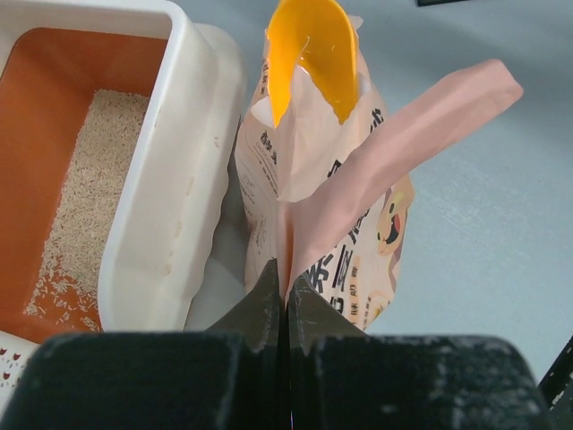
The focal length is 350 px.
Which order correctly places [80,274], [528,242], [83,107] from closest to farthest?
[528,242] → [80,274] → [83,107]

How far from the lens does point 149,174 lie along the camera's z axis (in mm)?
259

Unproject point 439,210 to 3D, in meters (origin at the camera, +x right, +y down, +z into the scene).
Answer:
(0.159, -0.008, 0.371)

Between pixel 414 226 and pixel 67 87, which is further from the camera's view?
pixel 67 87

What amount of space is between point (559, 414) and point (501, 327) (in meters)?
0.084

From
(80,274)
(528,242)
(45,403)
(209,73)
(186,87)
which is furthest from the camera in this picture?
(80,274)

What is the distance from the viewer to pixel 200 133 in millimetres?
303

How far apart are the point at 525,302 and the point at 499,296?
0.081 feet

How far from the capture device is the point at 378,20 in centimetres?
41.8

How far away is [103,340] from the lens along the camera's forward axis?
3.4 cm

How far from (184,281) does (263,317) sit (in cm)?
22.7

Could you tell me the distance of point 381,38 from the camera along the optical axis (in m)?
0.413

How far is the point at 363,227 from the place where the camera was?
0.203m

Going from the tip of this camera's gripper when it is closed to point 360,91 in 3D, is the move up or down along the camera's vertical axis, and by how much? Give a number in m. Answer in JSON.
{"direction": "up", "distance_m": 0.085}

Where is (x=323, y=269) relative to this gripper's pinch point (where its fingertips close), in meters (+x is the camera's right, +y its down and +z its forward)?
(0.019, 0.008, 0.025)

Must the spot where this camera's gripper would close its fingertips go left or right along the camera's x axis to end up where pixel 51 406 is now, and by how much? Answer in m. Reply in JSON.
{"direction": "left", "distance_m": 0.019}

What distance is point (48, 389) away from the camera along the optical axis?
0.031 m

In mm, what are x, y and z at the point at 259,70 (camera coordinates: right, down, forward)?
(-38, -184, 435)

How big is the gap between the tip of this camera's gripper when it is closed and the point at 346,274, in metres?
0.061

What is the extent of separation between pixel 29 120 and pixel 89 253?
16.7cm

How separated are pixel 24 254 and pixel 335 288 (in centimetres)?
41.7

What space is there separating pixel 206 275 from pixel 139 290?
13.7 cm

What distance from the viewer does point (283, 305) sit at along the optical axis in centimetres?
9.6

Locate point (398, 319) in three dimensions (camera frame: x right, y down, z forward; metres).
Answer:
(0.113, 0.105, 0.360)

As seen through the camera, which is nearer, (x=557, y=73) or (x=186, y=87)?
(x=186, y=87)

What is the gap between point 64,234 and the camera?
43.7 cm

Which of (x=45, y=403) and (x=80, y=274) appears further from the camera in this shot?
(x=80, y=274)
